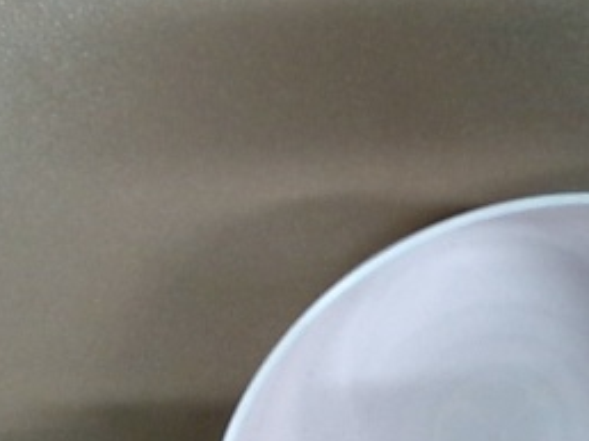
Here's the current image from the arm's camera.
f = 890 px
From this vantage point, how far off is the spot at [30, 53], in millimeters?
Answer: Around 171 mm
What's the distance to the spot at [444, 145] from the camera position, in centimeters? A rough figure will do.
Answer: Around 18 cm
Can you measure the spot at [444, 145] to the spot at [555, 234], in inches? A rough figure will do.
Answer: Around 1 in
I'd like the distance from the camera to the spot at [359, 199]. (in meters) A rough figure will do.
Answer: Around 0.18 m
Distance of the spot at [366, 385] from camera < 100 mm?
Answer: Nope
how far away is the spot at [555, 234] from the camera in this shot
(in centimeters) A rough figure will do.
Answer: Around 17 cm
